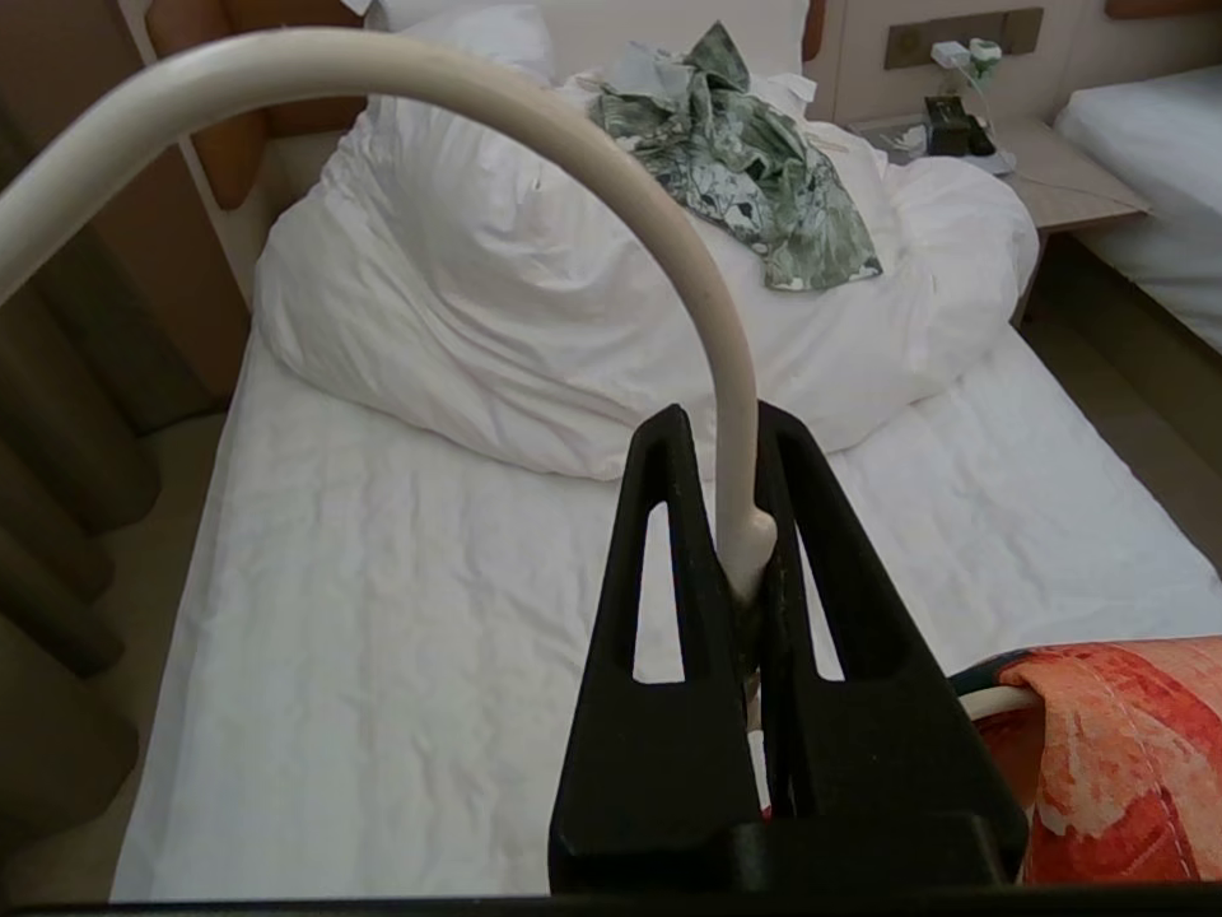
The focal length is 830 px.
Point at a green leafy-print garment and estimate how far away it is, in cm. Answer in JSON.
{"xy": [747, 166], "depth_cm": 95.8}
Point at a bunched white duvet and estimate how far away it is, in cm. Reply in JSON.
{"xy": [545, 319], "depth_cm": 99.9}
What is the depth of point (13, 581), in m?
1.36
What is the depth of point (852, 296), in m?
1.02
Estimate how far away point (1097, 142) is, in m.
1.79
